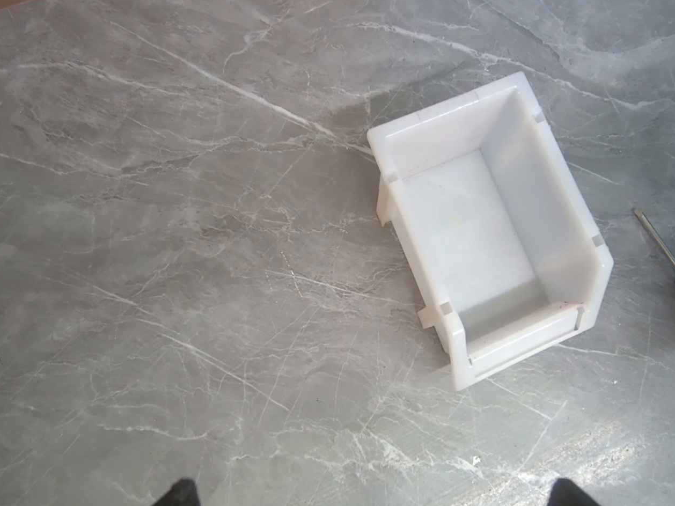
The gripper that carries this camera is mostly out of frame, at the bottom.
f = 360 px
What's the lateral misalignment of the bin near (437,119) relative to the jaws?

Right 0.040 metres

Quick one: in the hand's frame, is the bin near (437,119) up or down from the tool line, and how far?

Up 0.077 metres

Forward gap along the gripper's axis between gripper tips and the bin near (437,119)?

0.216 metres

